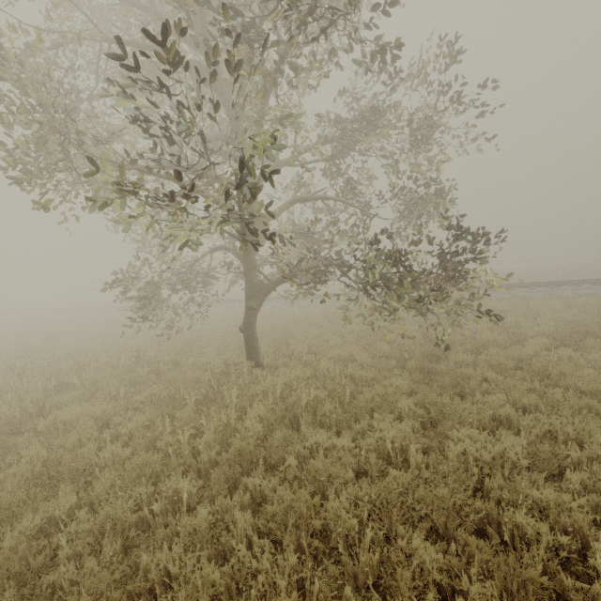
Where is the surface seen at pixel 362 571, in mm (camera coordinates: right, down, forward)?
(626, 2759, 3061)

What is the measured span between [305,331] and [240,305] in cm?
1060

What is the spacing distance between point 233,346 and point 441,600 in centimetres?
1005

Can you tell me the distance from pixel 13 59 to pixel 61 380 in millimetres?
8113

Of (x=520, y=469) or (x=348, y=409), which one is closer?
(x=520, y=469)

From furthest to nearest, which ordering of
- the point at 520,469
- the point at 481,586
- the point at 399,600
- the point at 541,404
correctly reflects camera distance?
the point at 541,404
the point at 520,469
the point at 399,600
the point at 481,586

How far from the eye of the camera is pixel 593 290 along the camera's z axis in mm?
17078

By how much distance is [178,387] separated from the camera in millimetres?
7312

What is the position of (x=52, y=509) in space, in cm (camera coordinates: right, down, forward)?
(-347, 292, 420)

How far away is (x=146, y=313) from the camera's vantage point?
409 inches

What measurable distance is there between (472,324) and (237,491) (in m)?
10.8

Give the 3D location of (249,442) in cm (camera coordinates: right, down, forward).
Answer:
(-85, 235, 497)

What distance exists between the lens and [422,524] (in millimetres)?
3643

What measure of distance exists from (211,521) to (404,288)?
207 inches

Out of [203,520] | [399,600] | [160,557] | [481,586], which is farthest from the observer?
[203,520]

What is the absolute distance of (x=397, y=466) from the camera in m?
4.83

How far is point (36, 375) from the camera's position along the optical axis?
9422 mm

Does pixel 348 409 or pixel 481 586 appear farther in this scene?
pixel 348 409

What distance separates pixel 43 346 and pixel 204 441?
14.4 m

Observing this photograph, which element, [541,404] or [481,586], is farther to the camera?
[541,404]

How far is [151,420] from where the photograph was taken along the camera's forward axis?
6648mm

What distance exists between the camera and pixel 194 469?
16.0 feet

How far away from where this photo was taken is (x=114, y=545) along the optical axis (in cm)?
334
